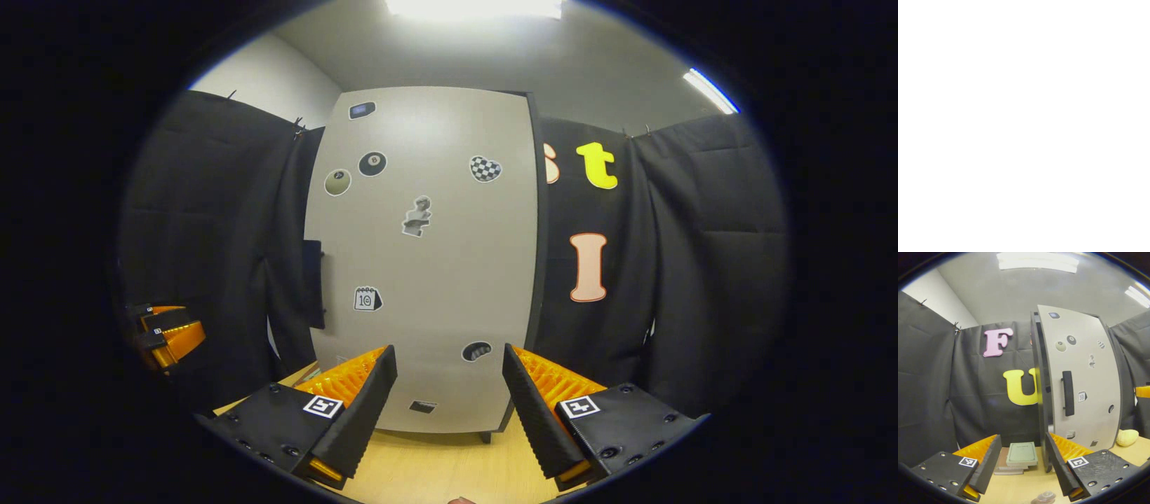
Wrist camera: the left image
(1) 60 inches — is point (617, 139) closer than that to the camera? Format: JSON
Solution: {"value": true}
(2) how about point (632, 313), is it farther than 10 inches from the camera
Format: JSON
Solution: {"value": true}
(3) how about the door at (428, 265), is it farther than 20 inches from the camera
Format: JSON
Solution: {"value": false}
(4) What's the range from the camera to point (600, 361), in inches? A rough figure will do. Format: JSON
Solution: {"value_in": 27}
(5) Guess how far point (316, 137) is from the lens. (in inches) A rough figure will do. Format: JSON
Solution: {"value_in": 30}
